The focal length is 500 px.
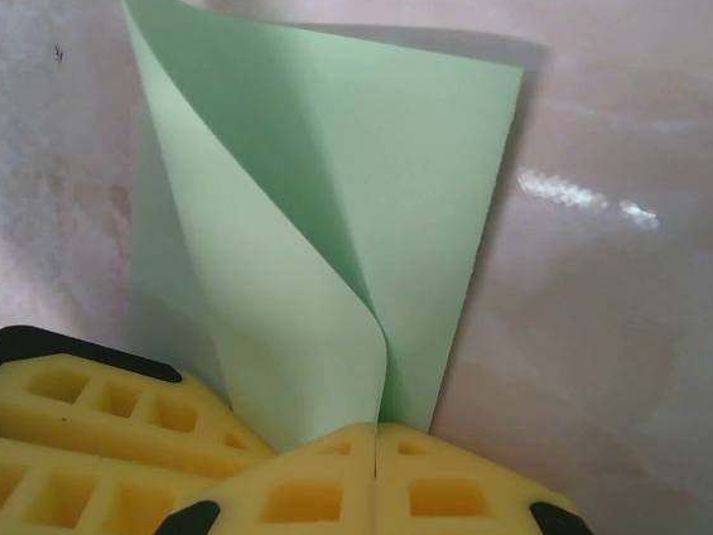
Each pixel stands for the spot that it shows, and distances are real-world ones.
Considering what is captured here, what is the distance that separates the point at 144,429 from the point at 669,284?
0.307 feet

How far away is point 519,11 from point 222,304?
8.2cm

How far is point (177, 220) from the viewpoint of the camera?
121 mm

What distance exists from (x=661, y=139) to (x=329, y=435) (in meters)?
0.07

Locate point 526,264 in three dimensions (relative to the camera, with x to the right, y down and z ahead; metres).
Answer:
(0.025, 0.000, 0.073)

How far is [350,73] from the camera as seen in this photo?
0.279 ft

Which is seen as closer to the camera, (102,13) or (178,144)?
(178,144)

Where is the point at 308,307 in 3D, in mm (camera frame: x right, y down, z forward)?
(-9, 8, 98)

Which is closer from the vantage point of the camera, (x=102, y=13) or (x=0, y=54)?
(x=102, y=13)

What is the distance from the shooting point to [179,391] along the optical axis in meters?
0.11

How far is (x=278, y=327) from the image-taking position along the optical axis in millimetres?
104

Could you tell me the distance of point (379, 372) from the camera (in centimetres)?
9.2

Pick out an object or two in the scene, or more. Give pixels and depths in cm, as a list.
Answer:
- paper (388,167): 8.4 cm

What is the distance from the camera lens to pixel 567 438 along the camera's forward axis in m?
0.07

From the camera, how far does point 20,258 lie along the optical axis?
0.579ft

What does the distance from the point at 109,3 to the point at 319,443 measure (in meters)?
0.12

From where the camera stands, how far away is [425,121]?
0.258 ft

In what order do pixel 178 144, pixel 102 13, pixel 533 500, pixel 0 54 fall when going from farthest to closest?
pixel 0 54
pixel 102 13
pixel 178 144
pixel 533 500
